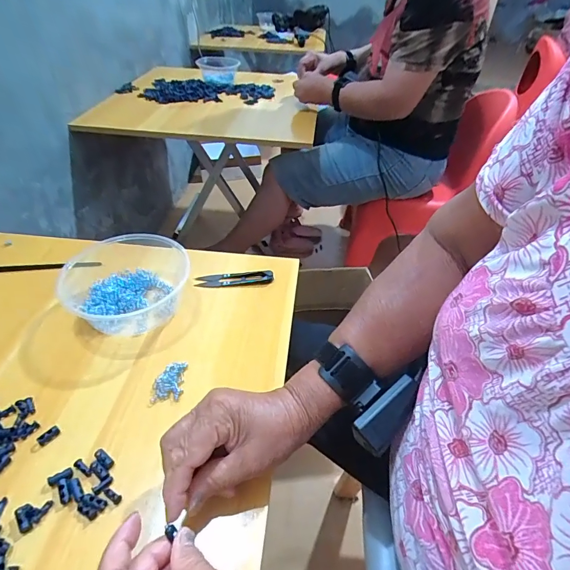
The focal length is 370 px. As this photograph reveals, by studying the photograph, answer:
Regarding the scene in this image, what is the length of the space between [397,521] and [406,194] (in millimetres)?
902

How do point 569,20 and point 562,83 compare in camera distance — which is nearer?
point 562,83

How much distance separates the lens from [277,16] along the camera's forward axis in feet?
6.680

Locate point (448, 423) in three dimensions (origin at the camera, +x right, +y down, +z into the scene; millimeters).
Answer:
(107, 91, 244)

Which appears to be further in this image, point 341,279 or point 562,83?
point 341,279

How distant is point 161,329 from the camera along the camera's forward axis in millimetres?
438

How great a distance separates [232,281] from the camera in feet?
1.645

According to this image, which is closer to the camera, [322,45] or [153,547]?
[153,547]

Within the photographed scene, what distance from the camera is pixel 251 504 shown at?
305 millimetres

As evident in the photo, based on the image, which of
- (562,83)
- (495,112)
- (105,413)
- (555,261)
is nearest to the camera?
(555,261)

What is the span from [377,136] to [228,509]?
3.206ft

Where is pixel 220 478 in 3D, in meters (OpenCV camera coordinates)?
(-0.049, 0.146, 0.283)

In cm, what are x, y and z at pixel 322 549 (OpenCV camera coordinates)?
(7.0, 49.7, 70.3)

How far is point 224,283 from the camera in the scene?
50.0 cm

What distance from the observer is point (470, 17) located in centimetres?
79.1

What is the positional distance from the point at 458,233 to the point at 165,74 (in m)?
1.203

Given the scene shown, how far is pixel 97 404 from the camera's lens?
0.369m

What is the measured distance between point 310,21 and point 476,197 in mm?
2167

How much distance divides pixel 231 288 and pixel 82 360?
0.625ft

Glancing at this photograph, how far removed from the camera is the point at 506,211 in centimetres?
25.4

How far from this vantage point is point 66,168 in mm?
898

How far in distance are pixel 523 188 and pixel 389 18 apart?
900 millimetres

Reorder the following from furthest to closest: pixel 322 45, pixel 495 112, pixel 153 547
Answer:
pixel 322 45, pixel 495 112, pixel 153 547
